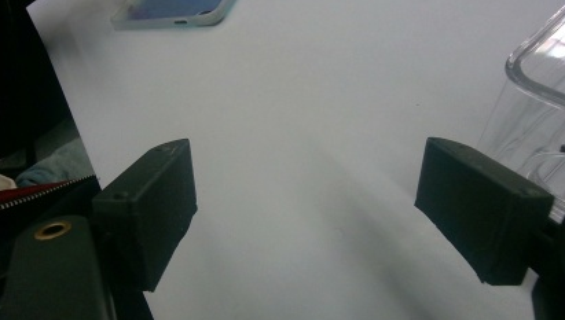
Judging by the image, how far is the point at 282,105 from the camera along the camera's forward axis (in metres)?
0.204

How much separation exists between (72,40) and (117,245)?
1.283 feet

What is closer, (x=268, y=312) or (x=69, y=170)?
(x=268, y=312)

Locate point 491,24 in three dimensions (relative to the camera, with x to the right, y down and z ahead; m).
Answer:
(0.131, -0.085, 0.185)

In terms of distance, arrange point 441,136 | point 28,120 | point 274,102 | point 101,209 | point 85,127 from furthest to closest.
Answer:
point 28,120, point 85,127, point 274,102, point 441,136, point 101,209

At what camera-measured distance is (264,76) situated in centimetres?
22.3

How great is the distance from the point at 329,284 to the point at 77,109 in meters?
0.277

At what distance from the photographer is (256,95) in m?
0.216

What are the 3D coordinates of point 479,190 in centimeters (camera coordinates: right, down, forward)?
(5.0, 0.8, 7.5)

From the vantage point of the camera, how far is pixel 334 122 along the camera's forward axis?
18.3cm

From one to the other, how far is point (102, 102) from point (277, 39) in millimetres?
169

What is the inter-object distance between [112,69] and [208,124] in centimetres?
15.4

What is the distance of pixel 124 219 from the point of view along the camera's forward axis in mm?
68

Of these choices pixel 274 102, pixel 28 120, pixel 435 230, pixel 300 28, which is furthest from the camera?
pixel 28 120

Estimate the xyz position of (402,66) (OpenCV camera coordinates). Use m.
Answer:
(0.076, -0.059, 0.189)

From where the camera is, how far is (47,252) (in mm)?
61

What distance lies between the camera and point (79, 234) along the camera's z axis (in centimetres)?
6.6

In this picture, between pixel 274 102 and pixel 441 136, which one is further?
pixel 274 102

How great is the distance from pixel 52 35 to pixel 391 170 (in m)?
0.446

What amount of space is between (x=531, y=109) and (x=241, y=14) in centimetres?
23.3

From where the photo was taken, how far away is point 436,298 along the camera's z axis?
12.2cm

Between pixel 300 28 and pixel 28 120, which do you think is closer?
pixel 300 28

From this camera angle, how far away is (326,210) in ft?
0.513
